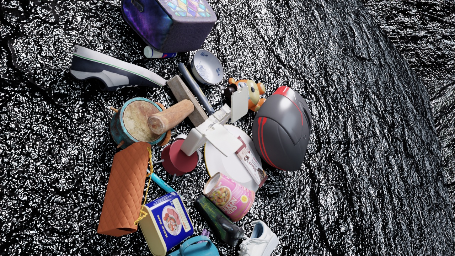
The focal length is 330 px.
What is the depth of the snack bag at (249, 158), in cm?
96.9
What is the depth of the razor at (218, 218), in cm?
81.9
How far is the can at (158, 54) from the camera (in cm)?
90.2
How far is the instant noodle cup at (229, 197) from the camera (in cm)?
85.0
